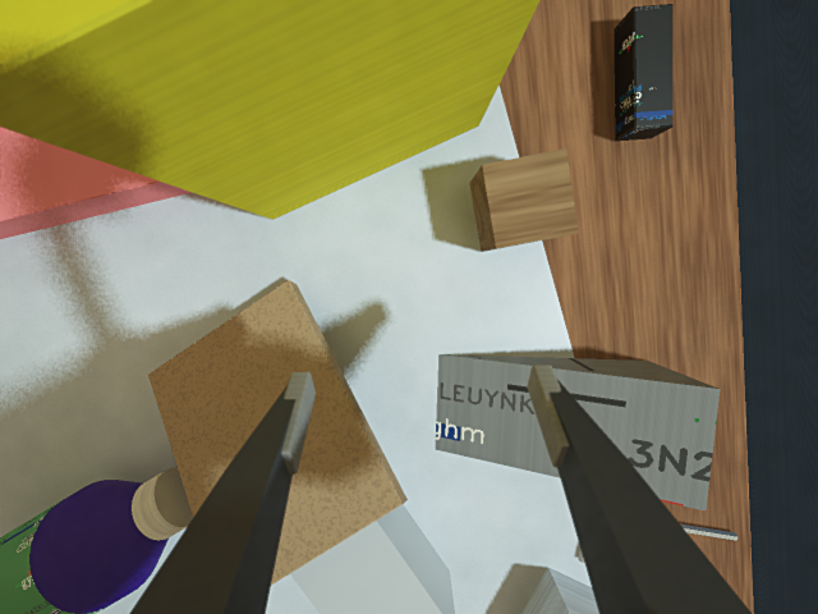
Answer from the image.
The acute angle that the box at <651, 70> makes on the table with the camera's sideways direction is 86 deg.
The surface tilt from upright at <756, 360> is 0 deg.
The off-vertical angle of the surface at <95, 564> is 58 deg.
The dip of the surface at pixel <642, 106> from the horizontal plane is 2 deg.
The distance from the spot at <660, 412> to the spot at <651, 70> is 16.0 cm.
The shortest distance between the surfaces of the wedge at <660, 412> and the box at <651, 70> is 11.7 cm.
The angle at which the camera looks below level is 84 deg.
